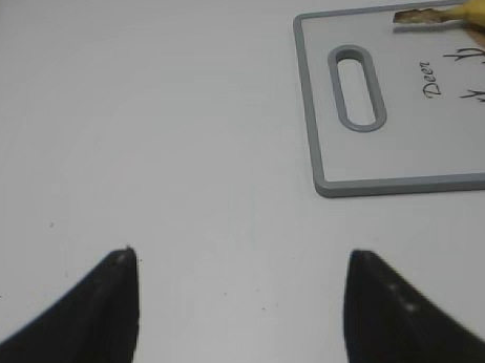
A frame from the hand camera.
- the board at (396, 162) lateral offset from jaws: right: 12.7 cm
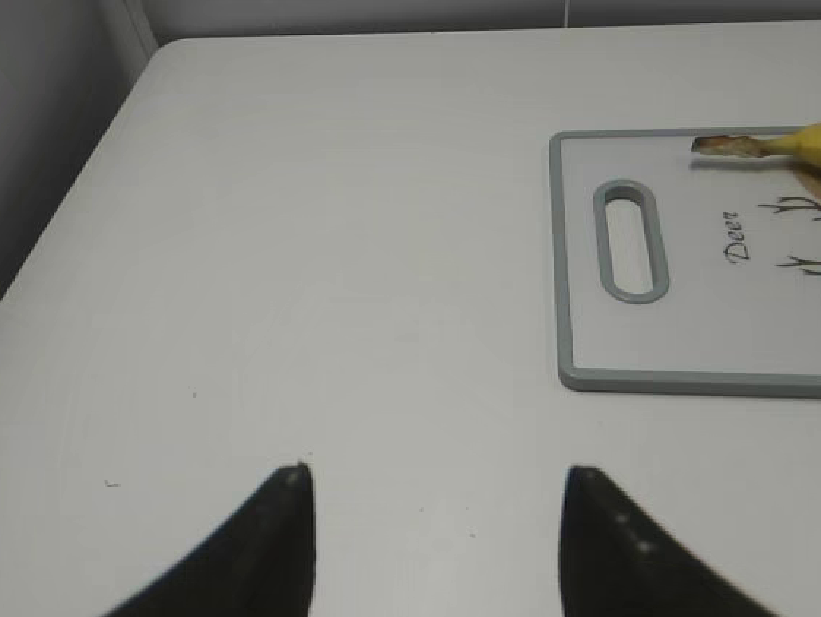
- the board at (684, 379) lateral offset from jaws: right: 13.7 cm
